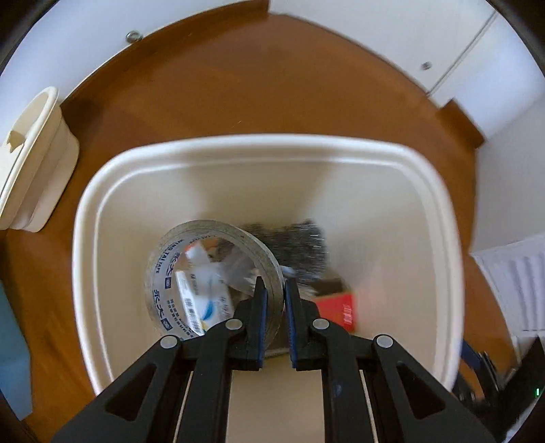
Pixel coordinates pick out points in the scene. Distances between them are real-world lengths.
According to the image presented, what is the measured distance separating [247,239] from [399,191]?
0.123 meters

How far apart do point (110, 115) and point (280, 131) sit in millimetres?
472

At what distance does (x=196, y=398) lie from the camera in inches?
1.61

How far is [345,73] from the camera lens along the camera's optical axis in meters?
0.501

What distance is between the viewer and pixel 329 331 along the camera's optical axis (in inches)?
2.86

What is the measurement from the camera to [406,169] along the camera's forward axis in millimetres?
122

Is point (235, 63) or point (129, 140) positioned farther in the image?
point (235, 63)

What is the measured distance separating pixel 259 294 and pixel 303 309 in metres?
0.024

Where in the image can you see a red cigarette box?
(337, 308)

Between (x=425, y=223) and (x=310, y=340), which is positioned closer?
(x=310, y=340)

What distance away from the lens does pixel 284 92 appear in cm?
43.8

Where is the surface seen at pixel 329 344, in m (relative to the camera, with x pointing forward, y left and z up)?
(0.065, -0.021, -0.042)

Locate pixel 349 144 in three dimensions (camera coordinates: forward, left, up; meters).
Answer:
(0.119, -0.049, 0.053)

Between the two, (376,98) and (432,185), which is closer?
(432,185)

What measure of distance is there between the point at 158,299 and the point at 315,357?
0.111m

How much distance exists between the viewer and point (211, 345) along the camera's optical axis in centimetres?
6.4

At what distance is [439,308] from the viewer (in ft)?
0.348

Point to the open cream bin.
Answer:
(258, 145)

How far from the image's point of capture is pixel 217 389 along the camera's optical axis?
4.5 centimetres
